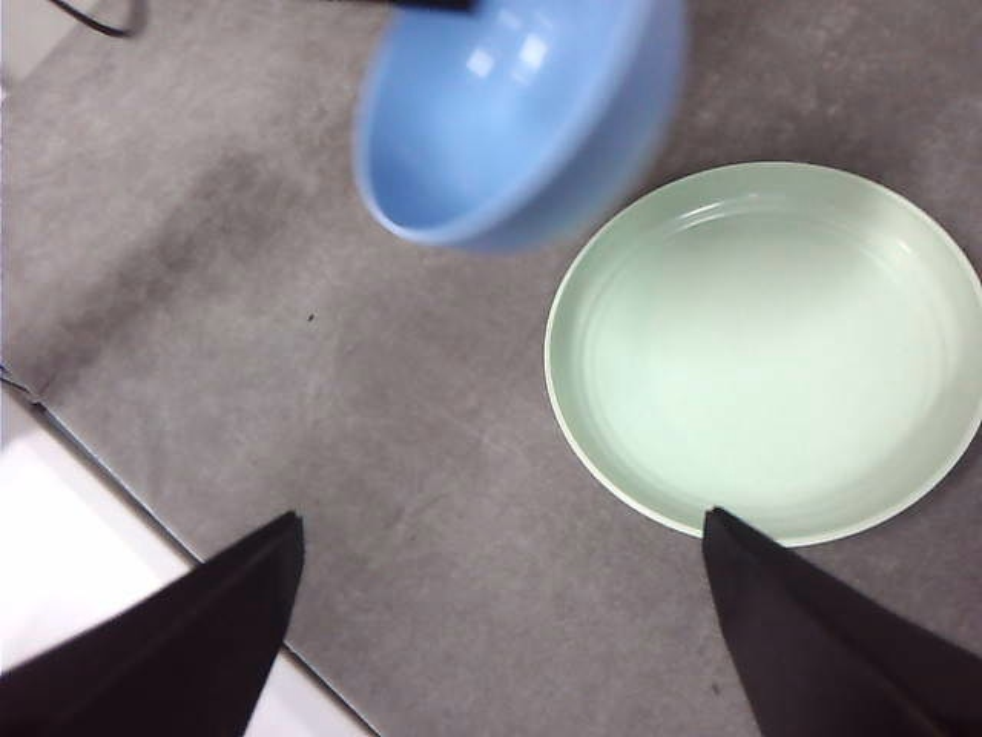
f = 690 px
Operator: If the jaws kept going straight ahead, would they pass within 4 cm of the blue bowl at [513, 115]?
Robot: no
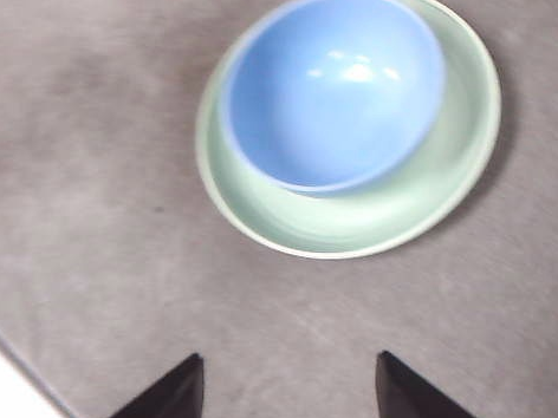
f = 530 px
Operator: If the jaws kept going straight ahead, would they pass within 4 cm of the green plate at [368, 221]?
Robot: no
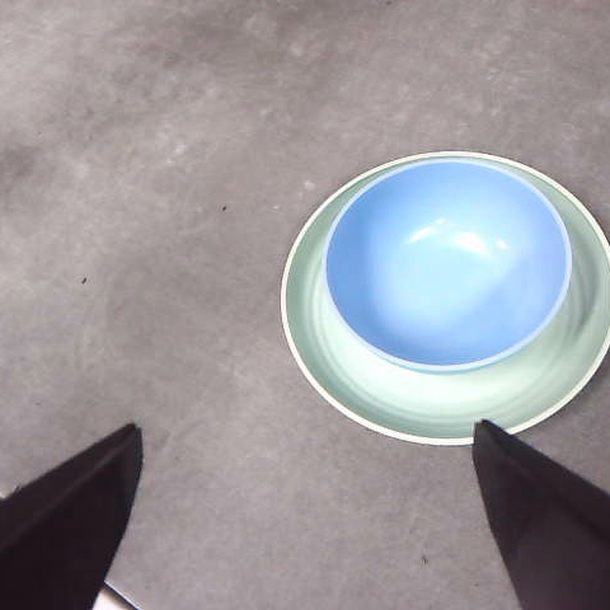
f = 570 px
Operator: If the jaws kept going straight ahead, would they pass within 5 cm of the blue bowl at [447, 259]?
Robot: no
